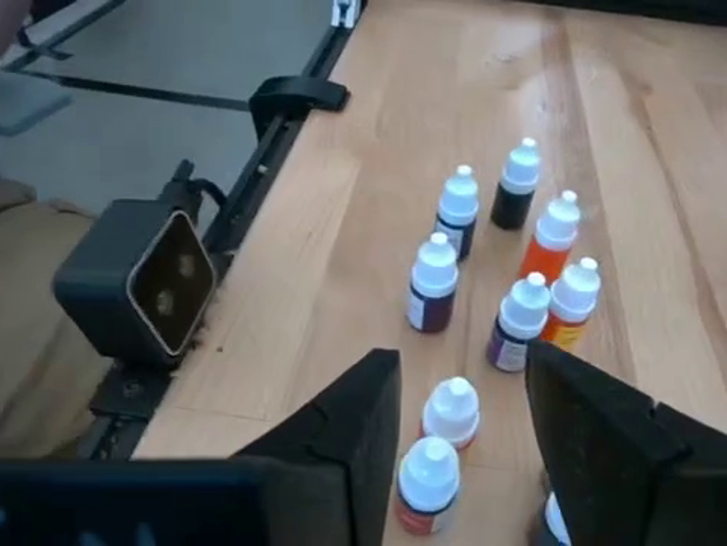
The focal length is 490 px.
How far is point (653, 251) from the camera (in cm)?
25.5
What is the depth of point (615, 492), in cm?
6.9
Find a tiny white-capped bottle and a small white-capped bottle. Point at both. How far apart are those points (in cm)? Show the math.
Tiny white-capped bottle: at (430, 461), depth ~ 13.3 cm
Small white-capped bottle: at (450, 411), depth ~ 14.4 cm
Gap in the image plane ~ 1.2 cm
Depth gap = 14.4 - 13.3 = 1.1 cm
Total distance = sqrt(gap in the image plane**2 + depth gap**2) = sqrt(1.2**2 + 1.1**2) = 1.6 cm
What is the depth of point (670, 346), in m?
0.215
